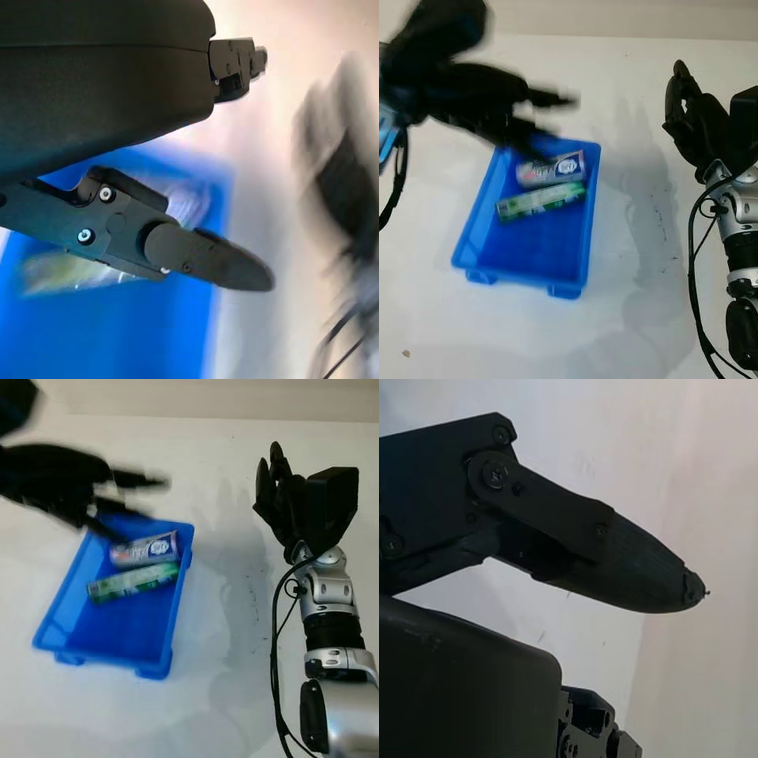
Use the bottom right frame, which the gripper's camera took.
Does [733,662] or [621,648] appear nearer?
[621,648]

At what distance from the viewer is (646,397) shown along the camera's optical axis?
0.55 m

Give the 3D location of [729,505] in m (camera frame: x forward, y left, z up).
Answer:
(0.903, -0.300, 0.118)

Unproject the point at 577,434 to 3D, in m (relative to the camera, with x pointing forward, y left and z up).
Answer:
(0.411, -0.008, 0.117)

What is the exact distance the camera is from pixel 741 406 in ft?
3.14

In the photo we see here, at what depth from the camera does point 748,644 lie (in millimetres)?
812

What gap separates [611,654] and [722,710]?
0.41 metres

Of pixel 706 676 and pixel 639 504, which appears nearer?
pixel 639 504

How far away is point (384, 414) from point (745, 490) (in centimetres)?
79.1

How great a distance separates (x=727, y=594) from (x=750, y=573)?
0.177 ft

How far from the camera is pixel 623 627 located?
19.60 inches

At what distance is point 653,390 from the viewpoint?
570 mm

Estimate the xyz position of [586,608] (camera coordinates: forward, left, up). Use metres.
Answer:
(0.425, -0.015, -0.035)

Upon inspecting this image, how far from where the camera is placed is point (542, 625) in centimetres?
36.8

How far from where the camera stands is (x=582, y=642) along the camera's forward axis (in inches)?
16.71

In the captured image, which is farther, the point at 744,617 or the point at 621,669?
the point at 744,617

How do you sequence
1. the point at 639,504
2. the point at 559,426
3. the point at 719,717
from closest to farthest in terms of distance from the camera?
1. the point at 559,426
2. the point at 639,504
3. the point at 719,717

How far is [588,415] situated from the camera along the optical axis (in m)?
0.43

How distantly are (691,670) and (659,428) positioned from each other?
0.44 metres

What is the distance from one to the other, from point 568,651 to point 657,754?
0.50m

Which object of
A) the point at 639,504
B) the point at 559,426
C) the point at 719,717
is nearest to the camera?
the point at 559,426

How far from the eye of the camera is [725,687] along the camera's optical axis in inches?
31.72

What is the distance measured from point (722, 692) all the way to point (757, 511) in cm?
32.5
